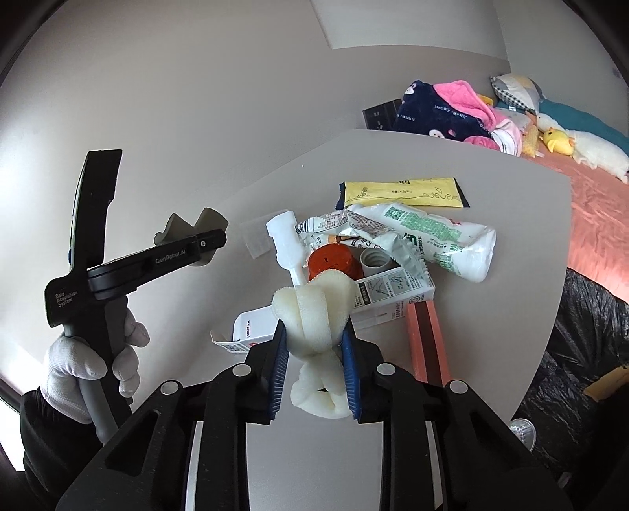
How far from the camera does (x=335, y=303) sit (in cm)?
11.0

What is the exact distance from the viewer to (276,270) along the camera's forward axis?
24.6 centimetres

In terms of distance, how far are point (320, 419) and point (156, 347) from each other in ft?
0.672

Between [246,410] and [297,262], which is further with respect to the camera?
[297,262]

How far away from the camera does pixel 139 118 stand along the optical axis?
26.1 cm

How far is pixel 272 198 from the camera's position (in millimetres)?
368

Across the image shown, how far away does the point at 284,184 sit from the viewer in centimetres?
39.3

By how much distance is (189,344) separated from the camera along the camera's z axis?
0.210 meters

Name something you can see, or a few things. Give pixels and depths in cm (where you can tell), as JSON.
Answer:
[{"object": "flat packet", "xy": [401, 193], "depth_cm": 23.7}, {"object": "bed", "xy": [598, 220]}, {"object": "wrappers", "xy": [413, 236]}]

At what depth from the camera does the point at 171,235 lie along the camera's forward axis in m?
0.174

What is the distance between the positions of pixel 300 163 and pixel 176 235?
33.1 centimetres

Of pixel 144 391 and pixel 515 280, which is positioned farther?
pixel 144 391

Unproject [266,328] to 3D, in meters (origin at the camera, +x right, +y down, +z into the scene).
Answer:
(-0.034, 0.044, 0.163)

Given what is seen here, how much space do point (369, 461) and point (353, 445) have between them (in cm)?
1.5

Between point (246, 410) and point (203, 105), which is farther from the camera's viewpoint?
point (203, 105)

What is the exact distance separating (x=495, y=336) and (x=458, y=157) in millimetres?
289

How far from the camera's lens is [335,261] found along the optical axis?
7.12 inches

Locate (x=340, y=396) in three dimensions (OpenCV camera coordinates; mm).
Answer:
(12, 63, 103)
